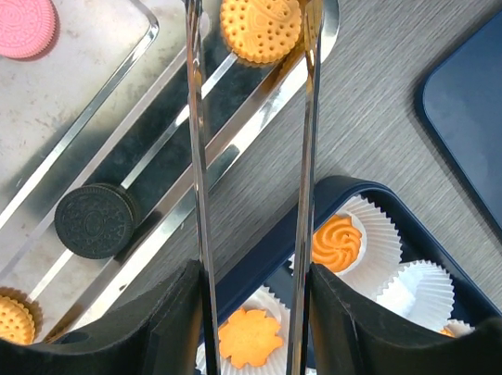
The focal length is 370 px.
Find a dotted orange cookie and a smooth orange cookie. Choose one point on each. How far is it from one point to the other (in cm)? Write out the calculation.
Dotted orange cookie: pixel (260, 28), depth ≈ 21.2 cm
Smooth orange cookie: pixel (248, 337), depth ≈ 24.4 cm
Gap across the image ≈ 19.1 cm
Depth gap = 24.4 − 21.2 = 3.2 cm
Total distance = √(gap across the image² + depth gap²) = √(19.1² + 3.2²) = 19.4 cm
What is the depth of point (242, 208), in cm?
24.4
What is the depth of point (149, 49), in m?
0.219
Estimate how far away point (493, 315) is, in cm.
22.3
